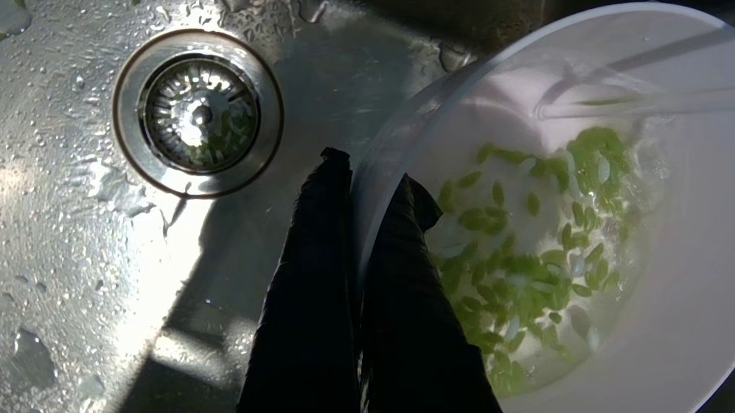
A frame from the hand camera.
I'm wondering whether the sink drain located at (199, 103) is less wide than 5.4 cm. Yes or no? no
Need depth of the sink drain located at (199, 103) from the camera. 34.8 cm
